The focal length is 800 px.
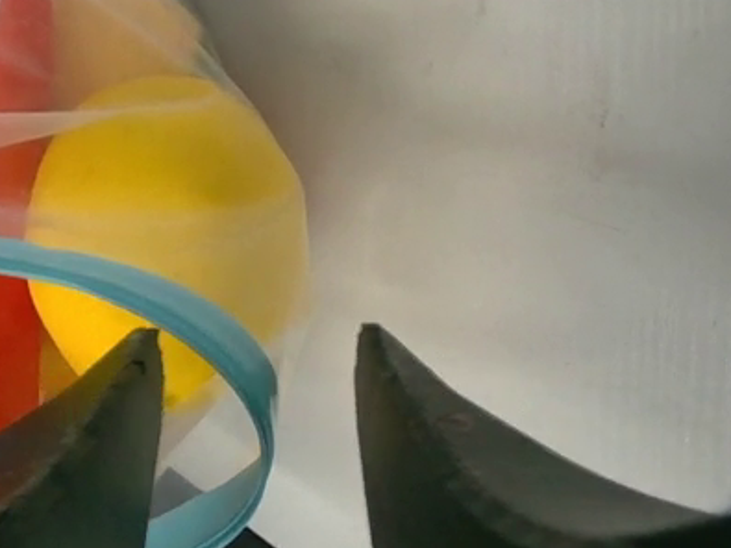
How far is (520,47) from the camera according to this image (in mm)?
211

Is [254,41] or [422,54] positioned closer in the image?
[422,54]

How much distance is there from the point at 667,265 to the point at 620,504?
13.7 cm

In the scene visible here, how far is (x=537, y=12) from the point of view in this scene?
20.5 centimetres

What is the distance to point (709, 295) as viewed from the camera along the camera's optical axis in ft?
0.635

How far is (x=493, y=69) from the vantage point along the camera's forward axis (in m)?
0.219

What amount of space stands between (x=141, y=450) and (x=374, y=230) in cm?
16.7

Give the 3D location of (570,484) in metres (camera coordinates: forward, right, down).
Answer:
(0.080, 0.019, 0.020)

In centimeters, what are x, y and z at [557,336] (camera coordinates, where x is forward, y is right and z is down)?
(22.5, 5.0, 1.6)

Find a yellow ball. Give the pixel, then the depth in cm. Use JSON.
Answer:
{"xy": [167, 230], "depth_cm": 19.0}

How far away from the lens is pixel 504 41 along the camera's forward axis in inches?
8.44

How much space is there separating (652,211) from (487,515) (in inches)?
5.77

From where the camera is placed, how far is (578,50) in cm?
20.0

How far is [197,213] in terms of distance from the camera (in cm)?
19.3

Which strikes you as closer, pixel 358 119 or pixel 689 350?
pixel 689 350

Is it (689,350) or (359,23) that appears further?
(359,23)

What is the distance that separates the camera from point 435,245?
249 millimetres

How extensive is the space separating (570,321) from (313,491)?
15.1 centimetres
